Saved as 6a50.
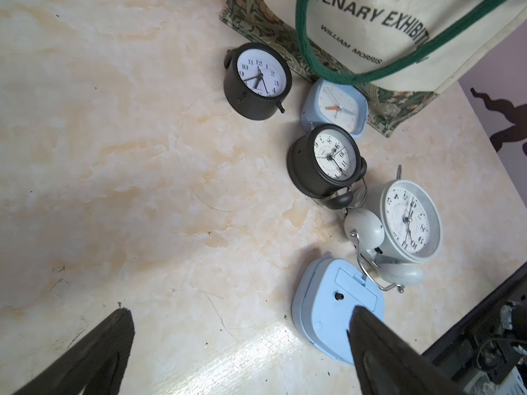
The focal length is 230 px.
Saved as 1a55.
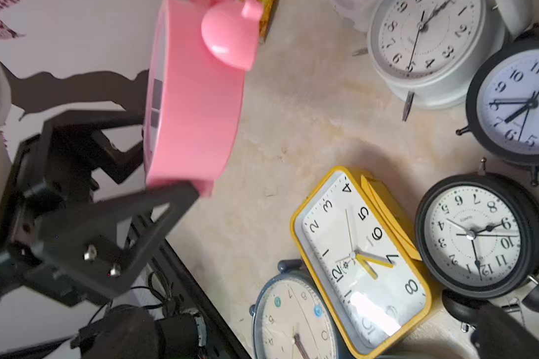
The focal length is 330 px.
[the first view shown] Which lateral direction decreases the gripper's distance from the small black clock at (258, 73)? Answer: right
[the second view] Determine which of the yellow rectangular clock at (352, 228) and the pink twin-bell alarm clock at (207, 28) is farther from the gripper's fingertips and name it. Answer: the yellow rectangular clock
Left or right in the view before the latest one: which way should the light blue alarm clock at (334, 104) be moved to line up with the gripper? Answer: left
